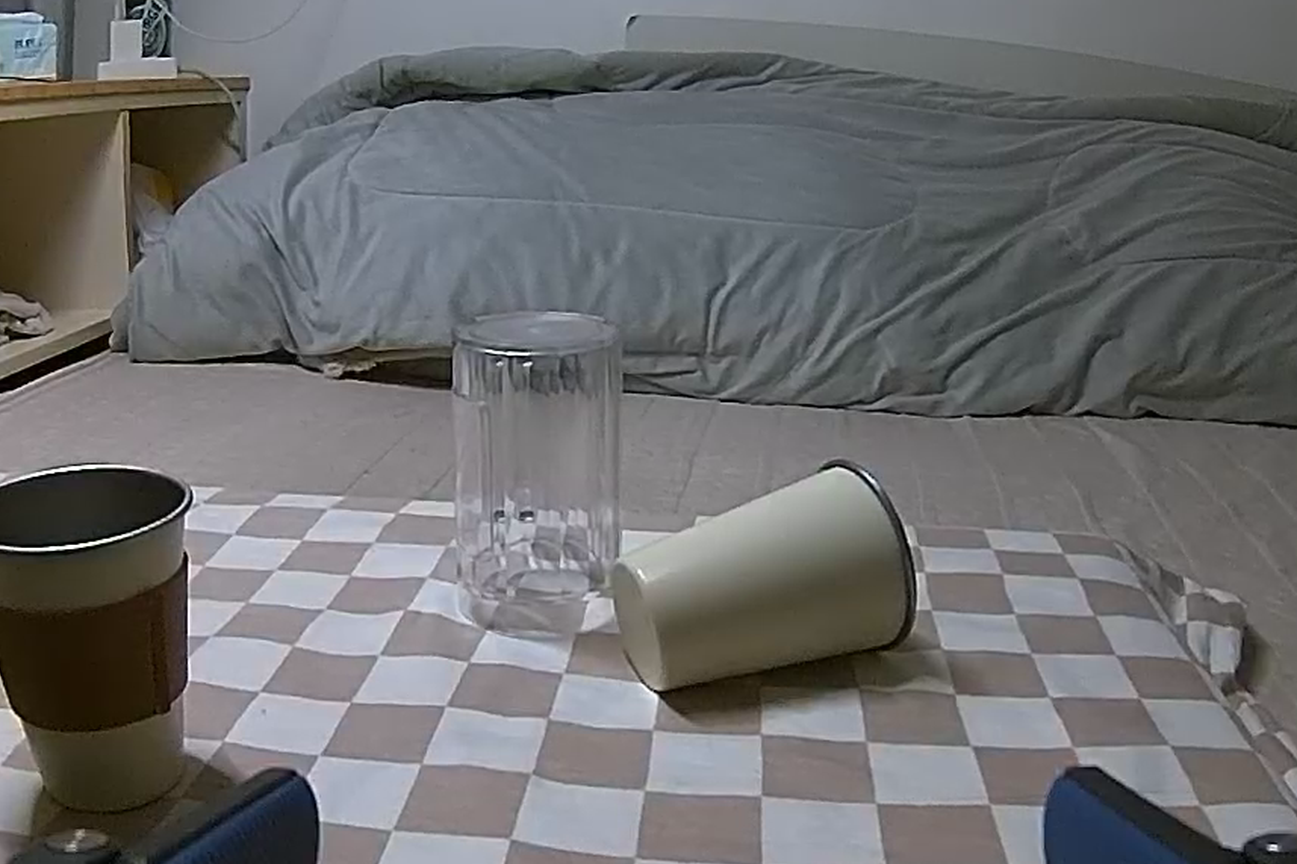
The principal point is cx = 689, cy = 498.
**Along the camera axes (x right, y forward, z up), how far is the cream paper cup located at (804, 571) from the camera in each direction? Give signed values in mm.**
(43, 437, -29)

